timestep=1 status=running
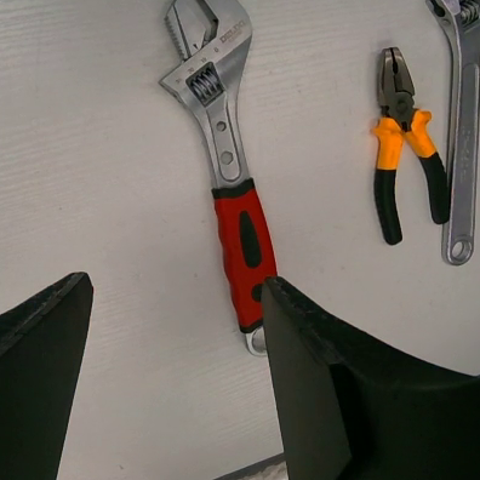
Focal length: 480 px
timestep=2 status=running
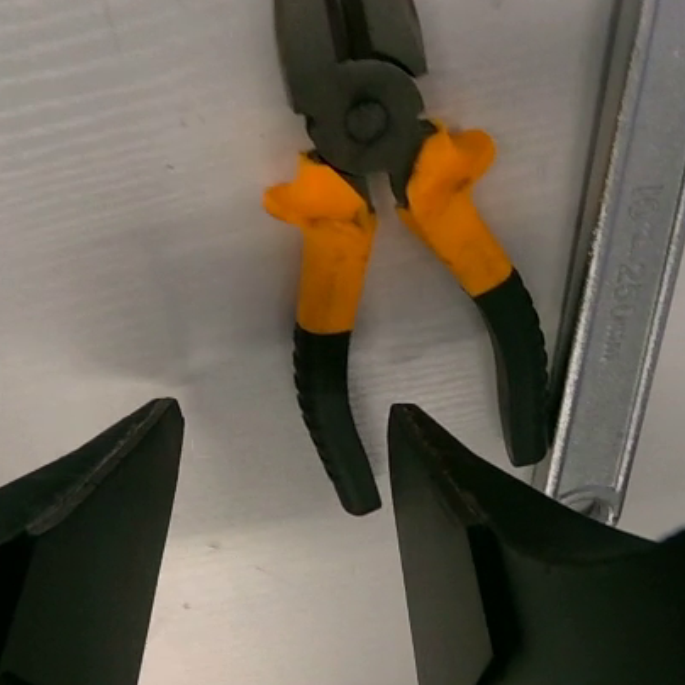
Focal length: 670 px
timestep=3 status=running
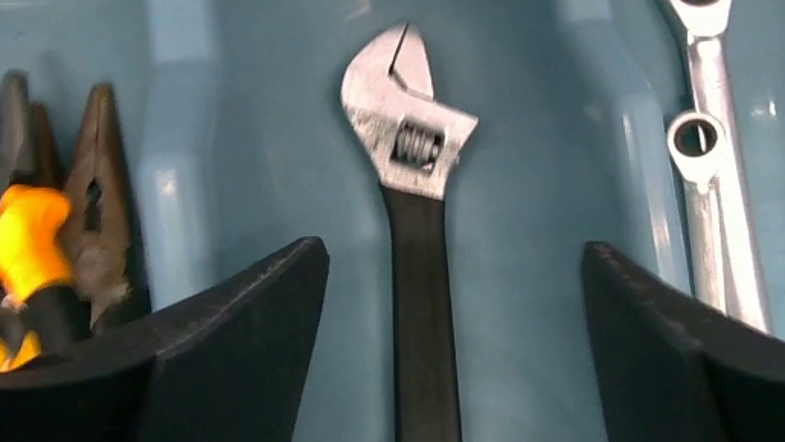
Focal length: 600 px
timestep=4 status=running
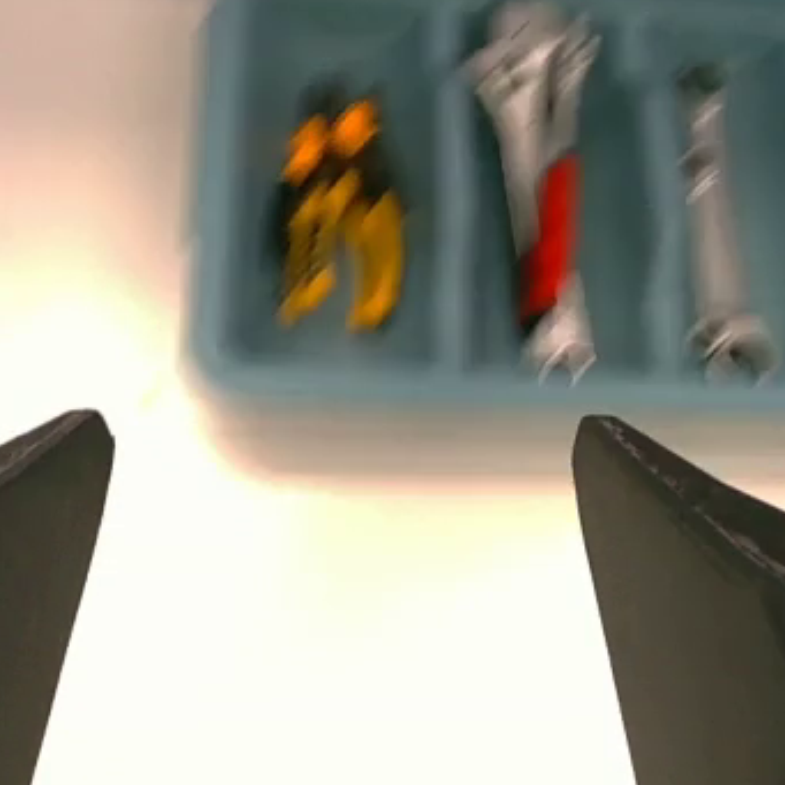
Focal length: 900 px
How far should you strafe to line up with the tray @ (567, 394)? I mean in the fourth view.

Lining my fingers up with the tray @ (567, 394) takes a sideways move of 9.8 cm right.

